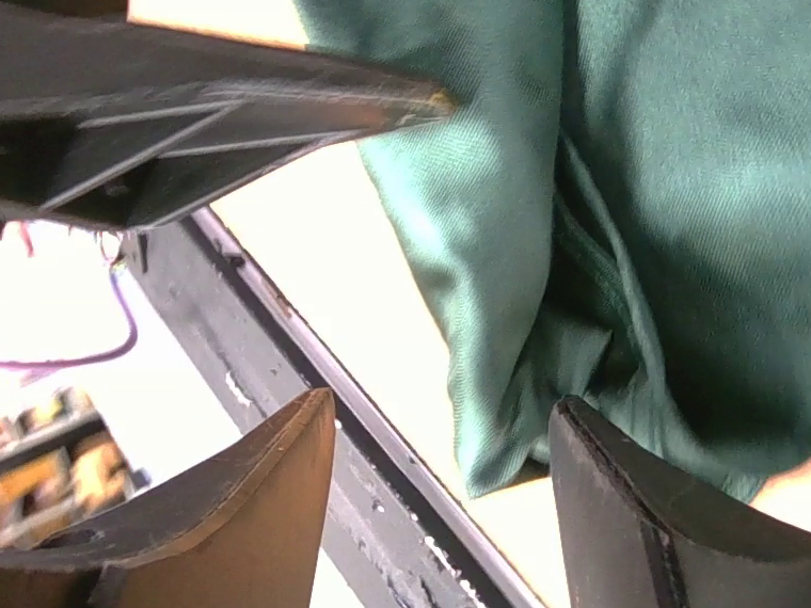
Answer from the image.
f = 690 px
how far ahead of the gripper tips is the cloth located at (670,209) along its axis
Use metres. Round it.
0.03

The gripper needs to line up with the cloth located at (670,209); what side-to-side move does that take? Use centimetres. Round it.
5 right

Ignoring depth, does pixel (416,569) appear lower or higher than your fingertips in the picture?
lower

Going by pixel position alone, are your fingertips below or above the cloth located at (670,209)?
below

